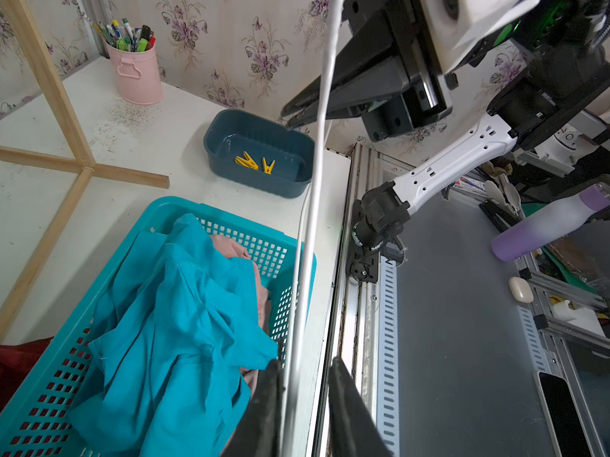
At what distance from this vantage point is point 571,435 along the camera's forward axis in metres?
0.489

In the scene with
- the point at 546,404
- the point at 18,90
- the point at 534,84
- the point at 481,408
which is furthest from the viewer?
the point at 18,90

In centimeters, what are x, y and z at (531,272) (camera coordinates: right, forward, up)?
(59.8, 67.2, -10.7)

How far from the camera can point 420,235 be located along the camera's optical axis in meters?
0.656

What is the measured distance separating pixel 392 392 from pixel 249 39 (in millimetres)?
783

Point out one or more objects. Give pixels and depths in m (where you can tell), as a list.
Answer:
- dark blue bin [222, 130]: 0.599 m
- wire [312, 221]

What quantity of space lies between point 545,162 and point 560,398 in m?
0.899

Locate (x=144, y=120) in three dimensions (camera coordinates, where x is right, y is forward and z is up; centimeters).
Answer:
(-37.0, 59.4, 23.5)

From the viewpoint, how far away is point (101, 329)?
0.983 ft

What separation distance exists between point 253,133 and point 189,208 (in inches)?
12.33

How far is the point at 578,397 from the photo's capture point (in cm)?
54.1

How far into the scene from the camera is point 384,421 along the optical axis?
1.369 feet

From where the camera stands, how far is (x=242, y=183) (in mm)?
576

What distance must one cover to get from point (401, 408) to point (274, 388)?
1.514 feet

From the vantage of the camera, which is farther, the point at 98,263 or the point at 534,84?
the point at 98,263

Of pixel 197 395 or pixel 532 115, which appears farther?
pixel 532 115

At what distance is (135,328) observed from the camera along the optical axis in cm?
27.6

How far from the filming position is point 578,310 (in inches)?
26.61
